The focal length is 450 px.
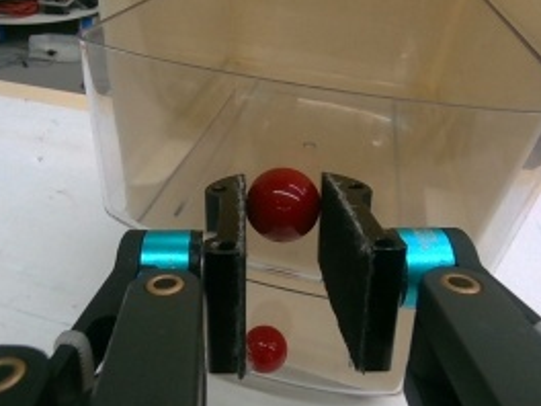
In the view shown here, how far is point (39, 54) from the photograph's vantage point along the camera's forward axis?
220.9cm

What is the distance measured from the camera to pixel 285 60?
1.020 feet

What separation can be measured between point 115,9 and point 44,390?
12.1 centimetres

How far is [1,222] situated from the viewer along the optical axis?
0.286 metres

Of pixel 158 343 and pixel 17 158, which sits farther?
pixel 17 158

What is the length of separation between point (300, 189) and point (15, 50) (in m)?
2.672

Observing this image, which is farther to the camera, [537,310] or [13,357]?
[537,310]

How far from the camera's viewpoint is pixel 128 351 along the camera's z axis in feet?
0.176

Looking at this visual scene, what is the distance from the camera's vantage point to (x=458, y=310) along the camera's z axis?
64mm

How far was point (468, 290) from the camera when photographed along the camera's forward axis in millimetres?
69

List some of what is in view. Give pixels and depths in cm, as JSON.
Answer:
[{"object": "smaller red ball", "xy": [267, 347], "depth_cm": 16.4}]

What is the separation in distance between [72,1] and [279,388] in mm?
2877

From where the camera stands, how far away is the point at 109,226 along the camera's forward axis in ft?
0.963

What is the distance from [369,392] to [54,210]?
0.763 ft

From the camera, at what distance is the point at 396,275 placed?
77 millimetres

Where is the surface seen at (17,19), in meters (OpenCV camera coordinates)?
(-1.341, -0.974, 2.240)

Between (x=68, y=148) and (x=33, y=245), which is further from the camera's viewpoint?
(x=68, y=148)

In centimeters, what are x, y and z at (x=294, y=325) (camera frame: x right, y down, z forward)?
(0.9, 4.8, 17.8)
